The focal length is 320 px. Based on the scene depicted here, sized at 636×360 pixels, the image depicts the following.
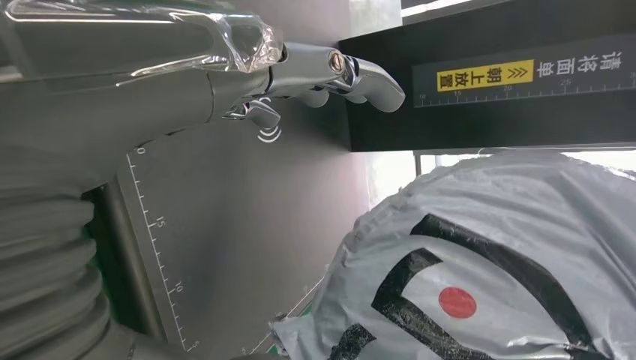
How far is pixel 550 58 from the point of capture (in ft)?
0.93

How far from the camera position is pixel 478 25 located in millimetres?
301

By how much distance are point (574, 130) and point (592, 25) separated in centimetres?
8.6

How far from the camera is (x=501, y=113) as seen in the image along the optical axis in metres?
0.31

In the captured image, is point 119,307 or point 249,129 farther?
point 249,129

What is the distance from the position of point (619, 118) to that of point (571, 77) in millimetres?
50

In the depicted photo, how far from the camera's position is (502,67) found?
0.990 feet

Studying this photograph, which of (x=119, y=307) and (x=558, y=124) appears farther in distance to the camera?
(x=558, y=124)

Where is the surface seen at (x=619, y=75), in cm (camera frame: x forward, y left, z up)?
(26.3, -24.6, 8.8)

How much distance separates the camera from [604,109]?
0.27 metres

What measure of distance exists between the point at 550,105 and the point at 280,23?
0.26 m

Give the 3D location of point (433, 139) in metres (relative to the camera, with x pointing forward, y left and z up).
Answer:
(0.348, -0.123, 0.047)

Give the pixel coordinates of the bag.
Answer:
(487, 263)

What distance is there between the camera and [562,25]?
272 mm

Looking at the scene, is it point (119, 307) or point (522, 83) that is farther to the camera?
point (522, 83)

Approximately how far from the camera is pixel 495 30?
11.68 inches

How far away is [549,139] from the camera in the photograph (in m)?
0.30

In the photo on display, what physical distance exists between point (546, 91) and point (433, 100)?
0.10m
